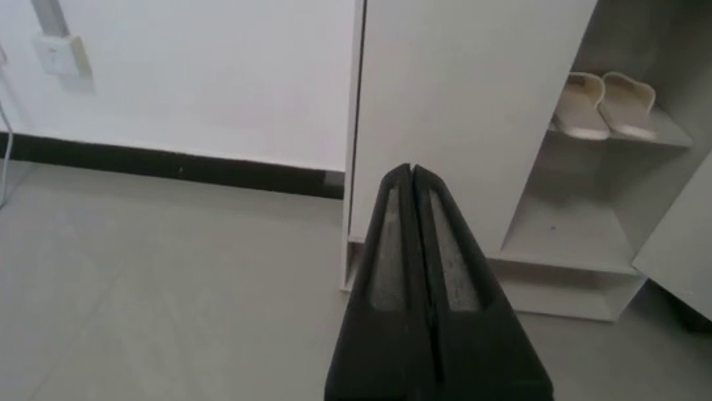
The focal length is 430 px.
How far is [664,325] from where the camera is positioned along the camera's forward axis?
34.46 inches

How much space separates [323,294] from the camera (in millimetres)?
876

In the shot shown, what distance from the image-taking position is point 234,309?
0.83m

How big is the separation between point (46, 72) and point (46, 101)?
0.333 ft

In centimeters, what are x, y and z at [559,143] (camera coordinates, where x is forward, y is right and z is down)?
(94.0, 45.4, -12.7)

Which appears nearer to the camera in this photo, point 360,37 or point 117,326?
point 360,37

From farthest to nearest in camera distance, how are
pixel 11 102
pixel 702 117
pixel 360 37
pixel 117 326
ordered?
pixel 11 102, pixel 117 326, pixel 702 117, pixel 360 37

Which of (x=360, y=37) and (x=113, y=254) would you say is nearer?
(x=360, y=37)

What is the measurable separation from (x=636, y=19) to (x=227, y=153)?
2.933 feet

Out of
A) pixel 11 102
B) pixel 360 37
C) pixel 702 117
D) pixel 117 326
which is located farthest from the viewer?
pixel 11 102

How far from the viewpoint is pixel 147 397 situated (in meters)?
0.71

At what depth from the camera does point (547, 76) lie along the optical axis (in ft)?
1.79

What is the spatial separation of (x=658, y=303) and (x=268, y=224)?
88.3cm

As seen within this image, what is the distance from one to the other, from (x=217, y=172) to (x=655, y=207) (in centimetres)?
92.8

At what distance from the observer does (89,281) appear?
86.8cm

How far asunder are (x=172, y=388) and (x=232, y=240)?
0.33 meters

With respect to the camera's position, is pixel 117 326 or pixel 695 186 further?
pixel 117 326

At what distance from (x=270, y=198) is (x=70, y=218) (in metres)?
0.44

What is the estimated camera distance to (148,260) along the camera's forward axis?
913 mm

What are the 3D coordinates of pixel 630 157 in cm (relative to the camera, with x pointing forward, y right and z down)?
(83.4, 54.8, -8.5)

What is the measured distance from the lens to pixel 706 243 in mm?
648

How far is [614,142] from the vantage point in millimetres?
885

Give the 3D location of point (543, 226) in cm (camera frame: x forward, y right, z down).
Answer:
(83.2, 37.0, 5.0)
